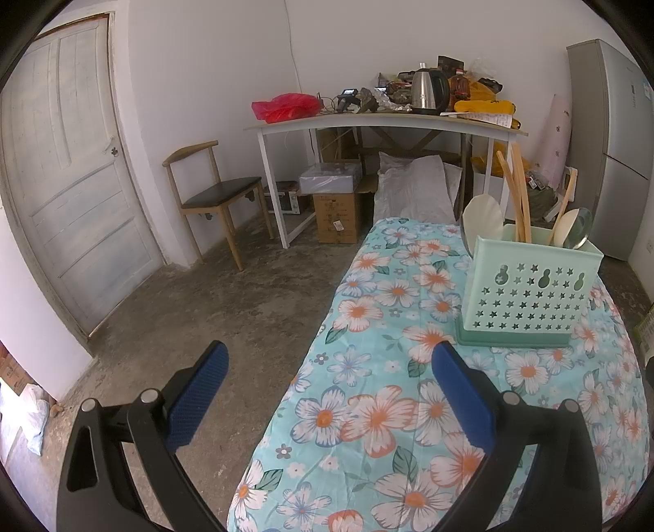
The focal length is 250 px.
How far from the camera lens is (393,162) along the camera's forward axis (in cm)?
136.4

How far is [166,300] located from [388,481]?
1402 millimetres

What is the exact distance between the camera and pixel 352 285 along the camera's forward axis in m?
0.39

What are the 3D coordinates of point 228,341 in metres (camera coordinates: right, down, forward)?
(-0.402, 0.266, 0.949)

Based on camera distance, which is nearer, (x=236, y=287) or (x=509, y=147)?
(x=509, y=147)

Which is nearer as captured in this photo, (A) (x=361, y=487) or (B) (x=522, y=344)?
(A) (x=361, y=487)

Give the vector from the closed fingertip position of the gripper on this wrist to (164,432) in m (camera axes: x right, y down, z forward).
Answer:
(-0.049, 0.013, -0.077)

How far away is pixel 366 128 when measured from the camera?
1.76 meters

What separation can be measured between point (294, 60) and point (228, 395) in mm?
2668

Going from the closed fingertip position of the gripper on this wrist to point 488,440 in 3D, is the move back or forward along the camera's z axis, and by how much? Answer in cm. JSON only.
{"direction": "back", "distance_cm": 8.1}

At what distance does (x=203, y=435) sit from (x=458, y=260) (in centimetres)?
86.5

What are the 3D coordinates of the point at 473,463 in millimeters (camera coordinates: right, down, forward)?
(136, 174, 154)

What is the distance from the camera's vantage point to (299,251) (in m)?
1.42

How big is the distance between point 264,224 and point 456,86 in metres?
1.54

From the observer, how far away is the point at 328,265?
1.28 m

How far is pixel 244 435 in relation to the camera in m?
0.63

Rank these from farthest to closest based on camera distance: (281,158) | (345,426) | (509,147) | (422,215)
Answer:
(281,158) → (422,215) → (509,147) → (345,426)

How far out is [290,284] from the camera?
1199 mm

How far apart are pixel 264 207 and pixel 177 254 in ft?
2.08

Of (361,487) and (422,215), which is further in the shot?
(422,215)

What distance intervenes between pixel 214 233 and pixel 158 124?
0.82 m

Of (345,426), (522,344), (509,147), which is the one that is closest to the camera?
(345,426)

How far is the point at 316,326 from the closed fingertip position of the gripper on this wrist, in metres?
0.86

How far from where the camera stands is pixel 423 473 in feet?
0.52

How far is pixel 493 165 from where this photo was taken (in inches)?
55.79

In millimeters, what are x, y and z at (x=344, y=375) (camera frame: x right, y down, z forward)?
(19, 110, 266)

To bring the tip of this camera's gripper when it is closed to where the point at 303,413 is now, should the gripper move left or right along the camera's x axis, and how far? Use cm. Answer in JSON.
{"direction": "left", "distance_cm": 2.5}
